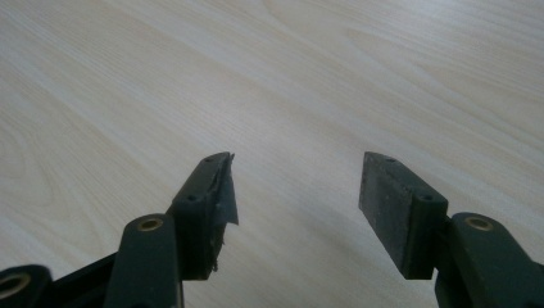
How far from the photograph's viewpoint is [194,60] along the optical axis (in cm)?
19.1

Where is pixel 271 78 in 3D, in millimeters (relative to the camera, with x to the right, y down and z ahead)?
(0, -49, 180)

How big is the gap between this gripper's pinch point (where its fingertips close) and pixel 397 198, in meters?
0.04

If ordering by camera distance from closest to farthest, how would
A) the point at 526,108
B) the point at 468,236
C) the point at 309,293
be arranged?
the point at 468,236 → the point at 309,293 → the point at 526,108

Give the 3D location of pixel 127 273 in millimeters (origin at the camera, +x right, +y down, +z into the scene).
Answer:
(-27, 23, 52)

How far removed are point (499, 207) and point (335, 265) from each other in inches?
3.47

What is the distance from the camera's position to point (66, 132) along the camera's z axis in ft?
0.59

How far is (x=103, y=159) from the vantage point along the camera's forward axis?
171 millimetres

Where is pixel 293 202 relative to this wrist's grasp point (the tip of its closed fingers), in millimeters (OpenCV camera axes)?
(3, 17, 38)

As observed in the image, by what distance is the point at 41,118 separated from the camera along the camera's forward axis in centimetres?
18.7

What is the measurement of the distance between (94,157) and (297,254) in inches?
5.37

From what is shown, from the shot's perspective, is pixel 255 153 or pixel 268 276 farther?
pixel 255 153

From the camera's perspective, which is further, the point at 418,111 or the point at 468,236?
the point at 418,111

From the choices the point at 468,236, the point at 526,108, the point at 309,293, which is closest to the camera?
the point at 468,236

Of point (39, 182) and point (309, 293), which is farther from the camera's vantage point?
point (39, 182)

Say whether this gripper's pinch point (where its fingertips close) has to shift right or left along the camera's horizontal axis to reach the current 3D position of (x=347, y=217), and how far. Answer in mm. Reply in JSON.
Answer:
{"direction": "right", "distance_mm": 31}

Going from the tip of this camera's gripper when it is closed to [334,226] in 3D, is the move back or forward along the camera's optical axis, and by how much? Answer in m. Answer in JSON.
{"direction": "forward", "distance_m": 0.032}

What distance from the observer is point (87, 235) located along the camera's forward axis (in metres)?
0.15

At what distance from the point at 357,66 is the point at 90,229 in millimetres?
186

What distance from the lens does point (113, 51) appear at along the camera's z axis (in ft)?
0.66

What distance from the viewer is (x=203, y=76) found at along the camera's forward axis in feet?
0.61

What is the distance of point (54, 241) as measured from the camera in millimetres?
156

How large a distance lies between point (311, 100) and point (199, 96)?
0.235 feet

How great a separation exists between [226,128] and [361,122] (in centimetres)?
8.0

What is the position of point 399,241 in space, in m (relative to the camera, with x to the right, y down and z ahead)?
(0.037, 0.025, 0.079)

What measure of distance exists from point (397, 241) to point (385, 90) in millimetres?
114

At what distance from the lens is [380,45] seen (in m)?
0.18
